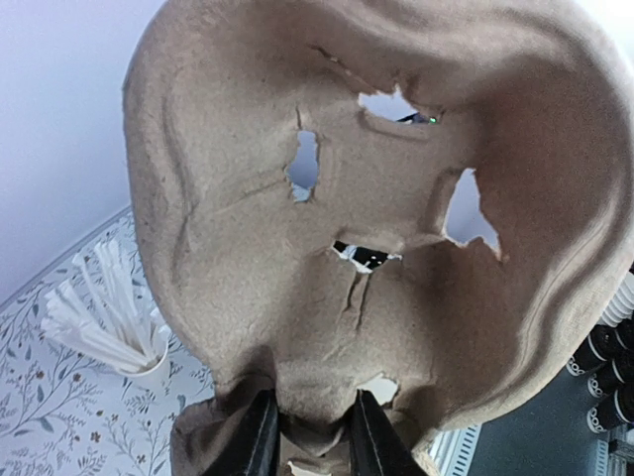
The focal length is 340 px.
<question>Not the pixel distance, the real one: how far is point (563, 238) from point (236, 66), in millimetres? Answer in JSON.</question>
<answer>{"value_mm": 79}</answer>
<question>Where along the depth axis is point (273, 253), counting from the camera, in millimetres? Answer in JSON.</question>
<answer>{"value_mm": 86}</answer>
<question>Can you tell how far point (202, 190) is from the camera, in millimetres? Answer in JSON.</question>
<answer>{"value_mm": 70}</answer>
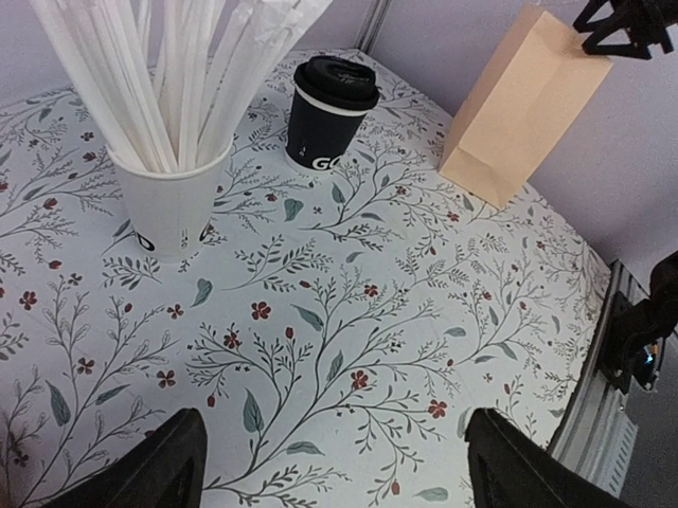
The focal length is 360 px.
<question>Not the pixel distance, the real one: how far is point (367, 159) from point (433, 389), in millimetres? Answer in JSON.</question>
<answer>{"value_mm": 297}</answer>
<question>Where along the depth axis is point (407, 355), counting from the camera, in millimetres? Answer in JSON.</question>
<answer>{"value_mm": 299}</answer>
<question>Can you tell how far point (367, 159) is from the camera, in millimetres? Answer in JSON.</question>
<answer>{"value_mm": 458}</answer>
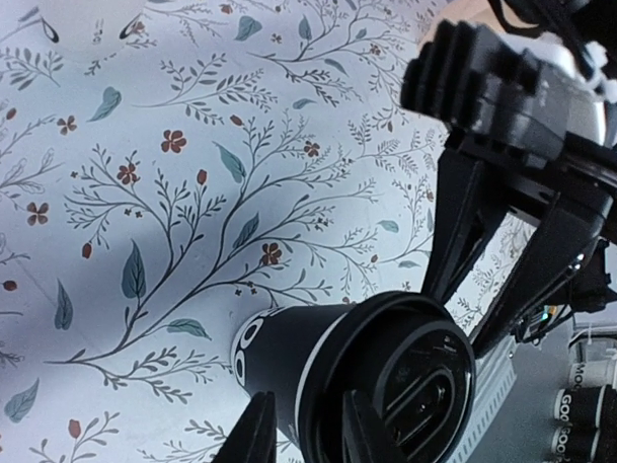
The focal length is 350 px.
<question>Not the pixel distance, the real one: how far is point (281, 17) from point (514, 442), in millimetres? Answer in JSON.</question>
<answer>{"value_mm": 609}</answer>
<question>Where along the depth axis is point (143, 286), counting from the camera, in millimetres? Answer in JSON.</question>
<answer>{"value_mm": 176}</answer>
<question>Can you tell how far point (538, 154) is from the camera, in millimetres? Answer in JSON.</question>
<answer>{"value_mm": 73}</answer>
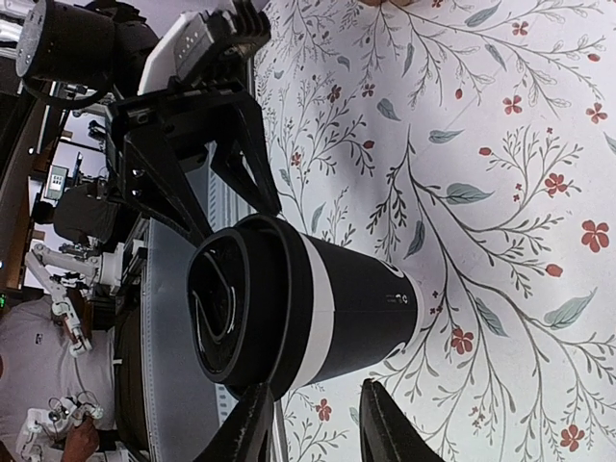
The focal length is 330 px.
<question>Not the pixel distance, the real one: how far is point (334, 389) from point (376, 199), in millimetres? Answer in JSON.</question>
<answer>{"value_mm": 150}</answer>
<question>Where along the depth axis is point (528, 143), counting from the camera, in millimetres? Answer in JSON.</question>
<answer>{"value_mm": 157}</answer>
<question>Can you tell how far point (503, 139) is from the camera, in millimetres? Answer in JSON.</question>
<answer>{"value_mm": 170}</answer>
